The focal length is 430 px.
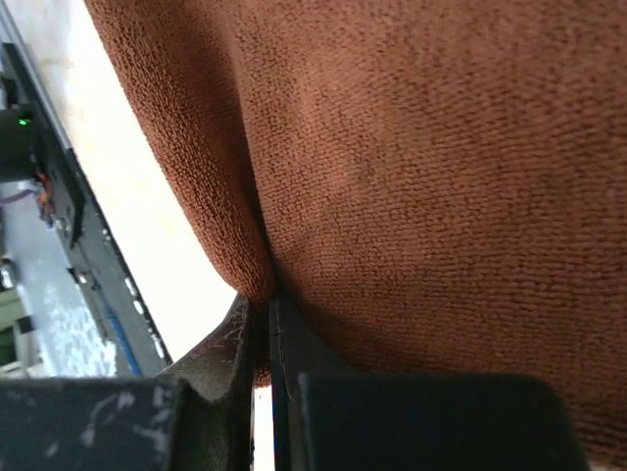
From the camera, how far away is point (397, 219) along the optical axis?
0.328ft

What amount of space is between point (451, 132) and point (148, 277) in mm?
229

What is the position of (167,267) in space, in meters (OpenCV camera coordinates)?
(-0.085, 0.018, 0.240)

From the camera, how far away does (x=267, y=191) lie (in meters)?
0.129

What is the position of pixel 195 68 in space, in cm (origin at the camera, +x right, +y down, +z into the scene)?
(-3.7, -5.2, 12.9)

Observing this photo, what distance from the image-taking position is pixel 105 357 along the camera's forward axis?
0.371m

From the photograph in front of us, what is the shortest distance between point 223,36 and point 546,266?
0.108 meters

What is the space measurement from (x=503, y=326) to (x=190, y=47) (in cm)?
11.6

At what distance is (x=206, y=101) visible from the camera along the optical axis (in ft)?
0.424

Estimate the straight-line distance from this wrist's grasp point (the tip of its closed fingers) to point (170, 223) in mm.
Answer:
100

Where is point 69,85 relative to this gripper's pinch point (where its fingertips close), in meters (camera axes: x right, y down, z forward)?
(-0.161, -0.130, 0.143)

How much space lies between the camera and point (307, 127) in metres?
0.114

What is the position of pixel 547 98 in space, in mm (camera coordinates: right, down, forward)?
(38, -22, 72)

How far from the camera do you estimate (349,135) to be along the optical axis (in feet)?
0.344

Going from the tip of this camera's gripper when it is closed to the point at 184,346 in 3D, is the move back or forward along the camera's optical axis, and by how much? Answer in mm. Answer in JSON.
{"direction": "forward", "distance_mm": 102}

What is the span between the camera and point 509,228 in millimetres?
82

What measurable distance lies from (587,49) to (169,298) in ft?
0.757

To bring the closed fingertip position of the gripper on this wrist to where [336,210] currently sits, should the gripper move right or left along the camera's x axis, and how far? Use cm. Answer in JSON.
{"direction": "right", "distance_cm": 2.2}

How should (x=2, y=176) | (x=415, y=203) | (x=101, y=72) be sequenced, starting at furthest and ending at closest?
(x=2, y=176), (x=101, y=72), (x=415, y=203)

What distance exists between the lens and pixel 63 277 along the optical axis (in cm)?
42.9

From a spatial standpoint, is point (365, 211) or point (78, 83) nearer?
point (365, 211)

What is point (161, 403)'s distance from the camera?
31 mm

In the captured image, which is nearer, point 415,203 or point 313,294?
point 415,203

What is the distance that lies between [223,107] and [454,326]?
0.302 ft

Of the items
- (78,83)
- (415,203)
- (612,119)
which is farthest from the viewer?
(78,83)

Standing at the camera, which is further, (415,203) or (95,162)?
(95,162)

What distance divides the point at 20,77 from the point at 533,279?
439 mm
